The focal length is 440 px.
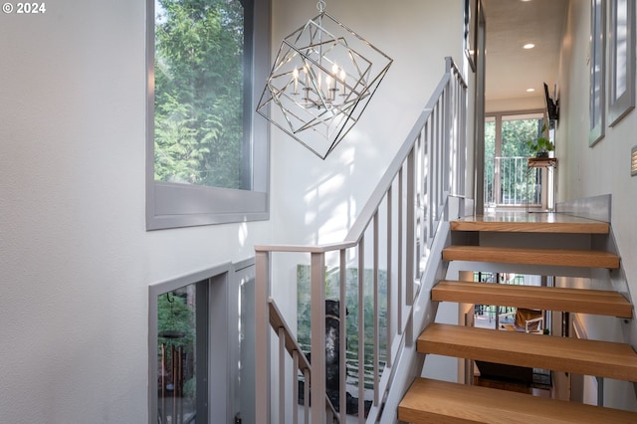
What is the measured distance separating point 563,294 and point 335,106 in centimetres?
137

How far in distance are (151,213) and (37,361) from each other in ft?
2.78

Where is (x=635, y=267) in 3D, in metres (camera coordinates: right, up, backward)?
(1.20, -0.21, -1.67)

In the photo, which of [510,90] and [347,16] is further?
[510,90]

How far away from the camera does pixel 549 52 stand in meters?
6.69

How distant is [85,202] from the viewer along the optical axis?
1794 mm

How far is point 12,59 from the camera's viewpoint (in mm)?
1480

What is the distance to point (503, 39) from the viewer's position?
20.1 feet

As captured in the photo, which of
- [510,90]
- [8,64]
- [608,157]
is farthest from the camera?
[510,90]

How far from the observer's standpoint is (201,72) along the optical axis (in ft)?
9.27

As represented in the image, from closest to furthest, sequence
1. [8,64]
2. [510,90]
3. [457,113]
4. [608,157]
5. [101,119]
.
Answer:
[8,64]
[101,119]
[608,157]
[457,113]
[510,90]

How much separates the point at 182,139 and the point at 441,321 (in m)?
2.22

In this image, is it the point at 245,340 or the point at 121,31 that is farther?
the point at 245,340

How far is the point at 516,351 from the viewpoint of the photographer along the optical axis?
1.66 meters

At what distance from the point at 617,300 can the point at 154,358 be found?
2.14 metres

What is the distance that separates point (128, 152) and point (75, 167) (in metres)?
0.34

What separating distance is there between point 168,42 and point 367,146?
1.65 meters

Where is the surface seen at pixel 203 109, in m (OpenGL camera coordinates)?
(-0.75, 0.66, -2.86)

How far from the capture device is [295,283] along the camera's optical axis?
3727 mm

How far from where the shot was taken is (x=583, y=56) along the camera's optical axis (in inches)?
147

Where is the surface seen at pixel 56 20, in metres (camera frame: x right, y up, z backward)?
(-0.99, 0.72, -1.65)

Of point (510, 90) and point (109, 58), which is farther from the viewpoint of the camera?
point (510, 90)

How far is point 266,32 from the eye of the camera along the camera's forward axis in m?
3.65
